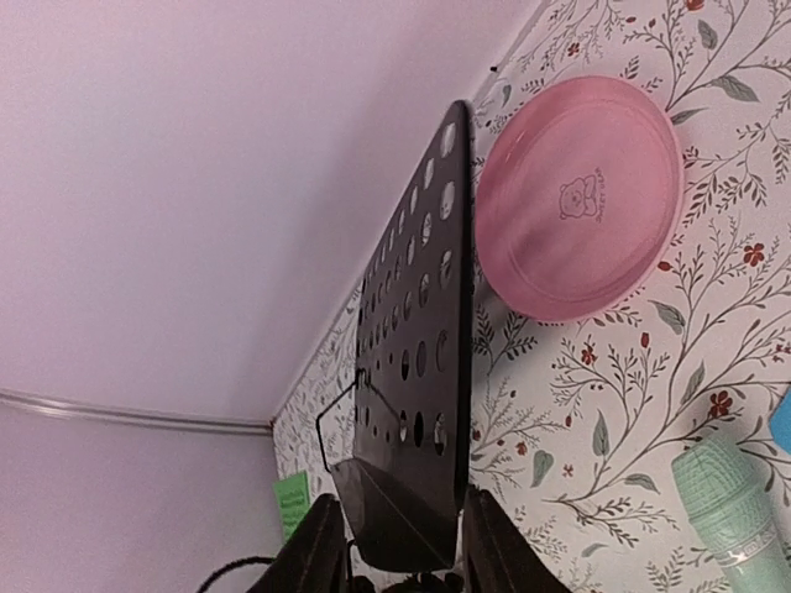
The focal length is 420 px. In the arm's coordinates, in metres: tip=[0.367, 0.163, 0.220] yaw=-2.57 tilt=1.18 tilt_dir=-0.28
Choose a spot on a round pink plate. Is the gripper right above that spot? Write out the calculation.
Round pink plate: pixel (581, 190)
Going straight down, the gripper lands at: (701, 434)
Gap right in the picture ≈ -0.055 m
Gap up in the picture ≈ 0.190 m
Picture right, in the arm's axes = (cos(yaw), sin(yaw)) = (cos(-2.57), sin(-2.57)) = (-0.841, -0.541)
Picture up, in the arm's axes = (-sin(yaw), cos(yaw)) = (0.541, -0.841)
Move = gap right × picture right + gap up × picture up = -0.055 × (-0.841, -0.541) + 0.190 × (0.541, -0.841) = (0.149, -0.130) m
Goal = tip + move = (0.367, 0.163) + (0.149, -0.130) = (0.516, 0.033) m
Length of the move = √(0.149² + (-0.130)²) = 0.198 m
Lined up (within 0.02 m)? 0.198 ≥ 0.02, so no
